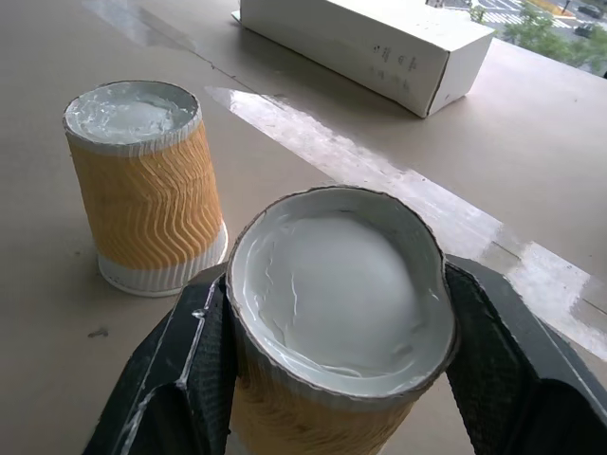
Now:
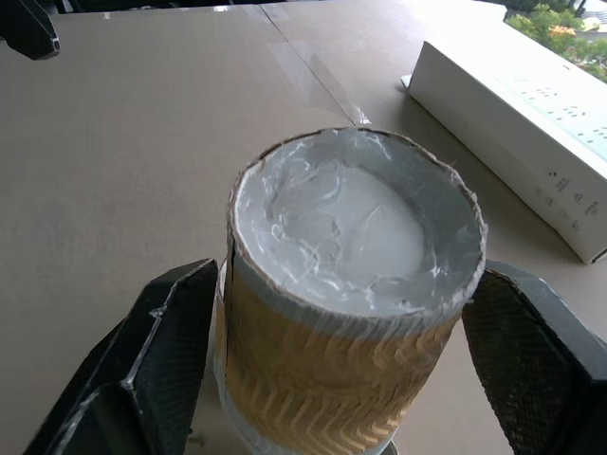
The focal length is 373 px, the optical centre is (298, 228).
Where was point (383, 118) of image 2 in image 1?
[225, 47]
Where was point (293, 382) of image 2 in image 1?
on the gripper
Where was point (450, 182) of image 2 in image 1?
moved
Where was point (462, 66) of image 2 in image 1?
out of view
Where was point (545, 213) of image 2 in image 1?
[382, 86]
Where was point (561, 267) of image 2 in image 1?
[405, 121]
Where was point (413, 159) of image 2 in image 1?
moved
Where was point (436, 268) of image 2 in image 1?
moved
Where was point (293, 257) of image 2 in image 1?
moved
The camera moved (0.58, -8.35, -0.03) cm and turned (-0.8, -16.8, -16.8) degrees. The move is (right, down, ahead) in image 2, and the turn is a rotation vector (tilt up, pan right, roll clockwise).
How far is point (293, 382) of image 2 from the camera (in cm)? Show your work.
Same point in image 1: it moves with the camera, so can't triangulate
Depth by eye ≈ 6.9 cm
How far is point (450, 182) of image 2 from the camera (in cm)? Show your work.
Same point in image 1: it moved, so can't triangulate
Depth by eye ≈ 7.7 cm
